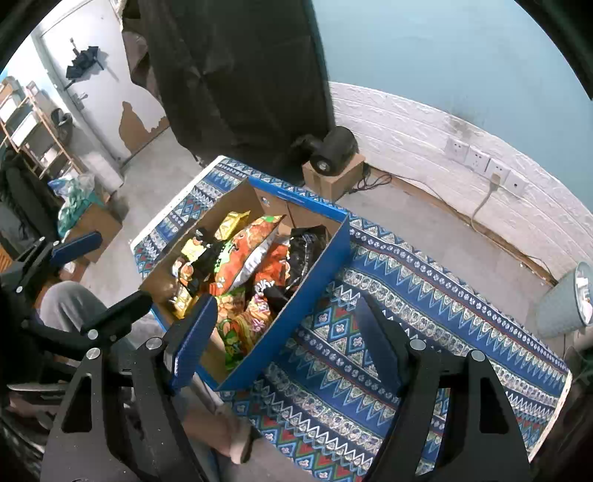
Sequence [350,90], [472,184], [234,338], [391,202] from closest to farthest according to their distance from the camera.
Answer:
[234,338] → [472,184] → [350,90] → [391,202]

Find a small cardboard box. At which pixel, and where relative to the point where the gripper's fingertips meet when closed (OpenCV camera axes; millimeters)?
[338, 184], offset (206, -262, 767)

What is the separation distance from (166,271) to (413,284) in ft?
1.41

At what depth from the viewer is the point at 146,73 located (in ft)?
2.31

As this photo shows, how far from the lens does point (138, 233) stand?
47.67 inches

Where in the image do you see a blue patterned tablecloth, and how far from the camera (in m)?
(408, 297), 0.333 m

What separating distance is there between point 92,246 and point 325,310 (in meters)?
0.34

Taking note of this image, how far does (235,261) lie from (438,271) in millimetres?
334

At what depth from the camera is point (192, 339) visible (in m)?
0.08

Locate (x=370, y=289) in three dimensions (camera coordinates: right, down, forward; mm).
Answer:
(134, 79, 344)

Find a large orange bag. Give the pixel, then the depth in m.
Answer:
(245, 256), 0.335 m

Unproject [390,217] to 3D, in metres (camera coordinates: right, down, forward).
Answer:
(0.420, -0.093, 0.858)

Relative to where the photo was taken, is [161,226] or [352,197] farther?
[352,197]

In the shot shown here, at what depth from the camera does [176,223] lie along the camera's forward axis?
57.6 centimetres

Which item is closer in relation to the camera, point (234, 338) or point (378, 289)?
point (234, 338)

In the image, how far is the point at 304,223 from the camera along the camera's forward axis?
429 mm

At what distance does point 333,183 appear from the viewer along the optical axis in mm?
874

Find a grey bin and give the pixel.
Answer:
(567,300)

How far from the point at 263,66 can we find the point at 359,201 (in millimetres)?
652

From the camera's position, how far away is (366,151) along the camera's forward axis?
927 mm

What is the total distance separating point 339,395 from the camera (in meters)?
0.28
